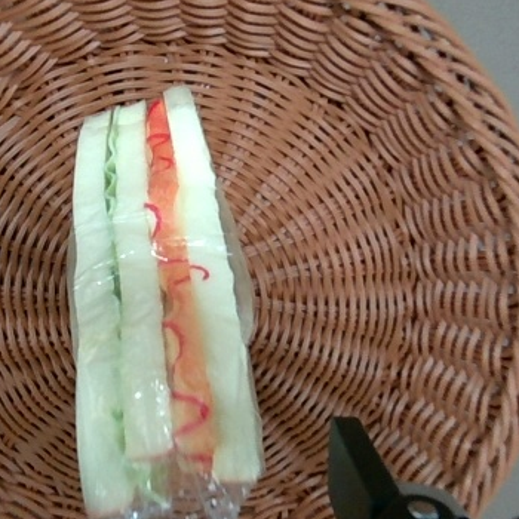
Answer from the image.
end effector to the round reddish-brown wicker basket located at 396,175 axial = 9.8 centimetres
L/R offset from the fingertips to the round reddish-brown wicker basket located at 396,175 = Right by 9.5 centimetres
the sandwich located at 162,340 in-plane gripper correction = Left by 0.0 centimetres and up by 2.6 centimetres
in-hand camera vertical offset from the tool axis to the round reddish-brown wicker basket located at 396,175 = Up by 6.6 centimetres
